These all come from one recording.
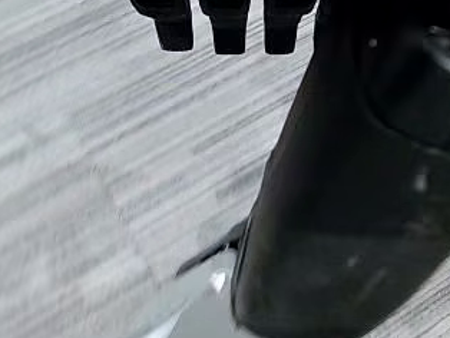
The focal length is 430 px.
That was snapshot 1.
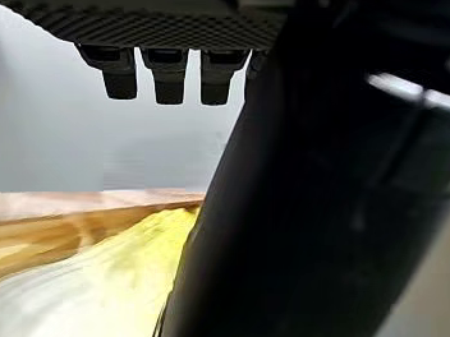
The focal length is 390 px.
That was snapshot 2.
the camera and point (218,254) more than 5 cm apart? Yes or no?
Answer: yes
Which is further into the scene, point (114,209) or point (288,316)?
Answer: point (114,209)
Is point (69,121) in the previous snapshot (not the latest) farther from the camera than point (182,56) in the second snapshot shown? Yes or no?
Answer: yes
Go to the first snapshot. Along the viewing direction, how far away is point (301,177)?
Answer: 6.8 cm
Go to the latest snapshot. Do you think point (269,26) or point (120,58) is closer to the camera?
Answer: point (269,26)
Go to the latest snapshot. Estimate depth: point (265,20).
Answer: 6.7 cm
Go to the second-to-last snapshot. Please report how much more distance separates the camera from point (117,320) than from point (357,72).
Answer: 55.4 cm
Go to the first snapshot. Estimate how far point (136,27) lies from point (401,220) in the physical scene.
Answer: 65.0 cm
